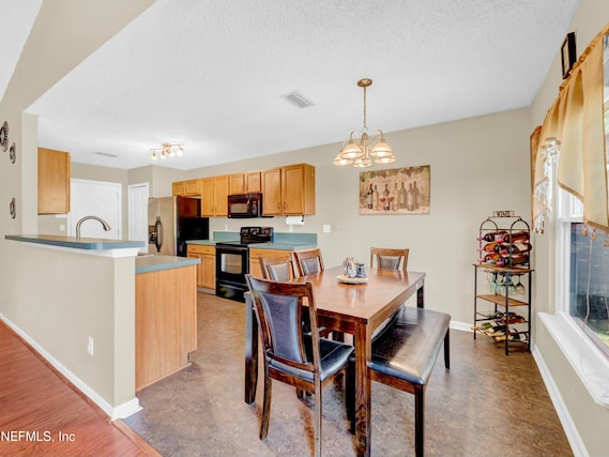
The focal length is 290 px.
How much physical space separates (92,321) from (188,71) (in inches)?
76.3

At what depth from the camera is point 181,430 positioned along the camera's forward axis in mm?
1687

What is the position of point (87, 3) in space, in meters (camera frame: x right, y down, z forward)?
(-1.68, -1.74, 2.21)

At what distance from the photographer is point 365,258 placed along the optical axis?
3.91 metres

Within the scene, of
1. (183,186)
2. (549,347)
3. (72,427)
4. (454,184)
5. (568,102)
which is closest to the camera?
(568,102)

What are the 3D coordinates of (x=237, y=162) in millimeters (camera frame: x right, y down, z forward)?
(-1243, -1221, 5292)

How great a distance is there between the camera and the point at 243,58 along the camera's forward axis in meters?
2.06

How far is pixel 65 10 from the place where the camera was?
2.47m

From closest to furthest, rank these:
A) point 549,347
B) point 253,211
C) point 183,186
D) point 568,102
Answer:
point 568,102
point 549,347
point 253,211
point 183,186

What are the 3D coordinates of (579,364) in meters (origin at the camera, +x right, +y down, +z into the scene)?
(1.46, 0.72, 1.55)

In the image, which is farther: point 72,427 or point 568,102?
point 72,427

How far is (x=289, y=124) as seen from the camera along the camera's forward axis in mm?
3408

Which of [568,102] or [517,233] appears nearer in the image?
[568,102]

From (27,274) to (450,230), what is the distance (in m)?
4.50

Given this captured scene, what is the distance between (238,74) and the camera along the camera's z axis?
89.6 inches

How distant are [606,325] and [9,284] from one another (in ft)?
17.5

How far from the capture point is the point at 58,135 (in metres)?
3.75

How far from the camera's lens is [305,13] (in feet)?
5.42

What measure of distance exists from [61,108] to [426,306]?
456cm

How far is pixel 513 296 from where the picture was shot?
123 inches

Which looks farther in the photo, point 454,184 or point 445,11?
point 454,184

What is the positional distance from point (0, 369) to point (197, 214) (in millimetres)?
3584

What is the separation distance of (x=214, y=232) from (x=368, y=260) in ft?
10.7
